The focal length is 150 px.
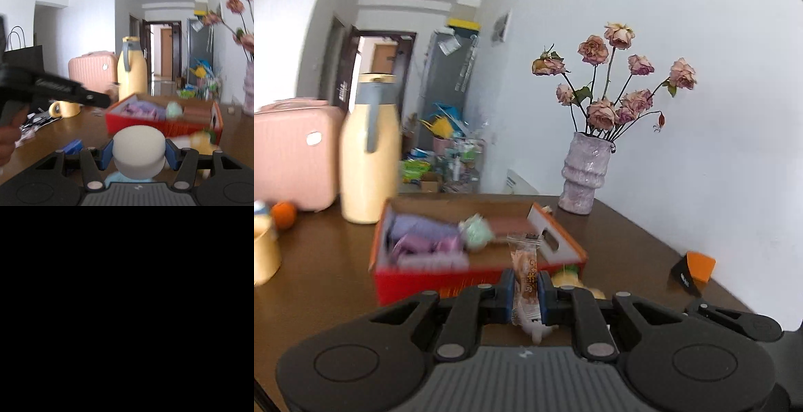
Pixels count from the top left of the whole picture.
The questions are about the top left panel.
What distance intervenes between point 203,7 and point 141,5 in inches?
80.03

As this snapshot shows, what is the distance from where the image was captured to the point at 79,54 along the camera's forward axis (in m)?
3.272

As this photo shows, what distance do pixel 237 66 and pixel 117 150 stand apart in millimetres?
1655

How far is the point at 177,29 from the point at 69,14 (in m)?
3.246

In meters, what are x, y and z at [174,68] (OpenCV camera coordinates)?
(1.539, -1.129, 4.599)

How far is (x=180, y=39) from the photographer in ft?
13.823

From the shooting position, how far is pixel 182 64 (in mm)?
4399

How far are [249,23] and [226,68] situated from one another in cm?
95.5

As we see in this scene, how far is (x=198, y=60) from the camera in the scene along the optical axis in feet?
7.998

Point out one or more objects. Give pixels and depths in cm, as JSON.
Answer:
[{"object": "yellow plush toy", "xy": [200, 139], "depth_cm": 28.6}, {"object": "yellow mug", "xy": [65, 110], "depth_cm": 57.6}, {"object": "white round sponge-like cushion", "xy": [138, 150], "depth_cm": 12.3}]

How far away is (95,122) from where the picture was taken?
53.0 centimetres

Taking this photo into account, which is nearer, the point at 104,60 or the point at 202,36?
the point at 104,60

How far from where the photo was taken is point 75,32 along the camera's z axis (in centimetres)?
312.3

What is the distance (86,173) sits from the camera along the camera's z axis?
6.5cm

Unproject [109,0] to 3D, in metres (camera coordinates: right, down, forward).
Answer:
(-0.417, -2.203, 2.588)

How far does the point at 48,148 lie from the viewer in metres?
0.378

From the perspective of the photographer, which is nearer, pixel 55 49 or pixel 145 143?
pixel 145 143

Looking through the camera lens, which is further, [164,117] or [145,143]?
[164,117]
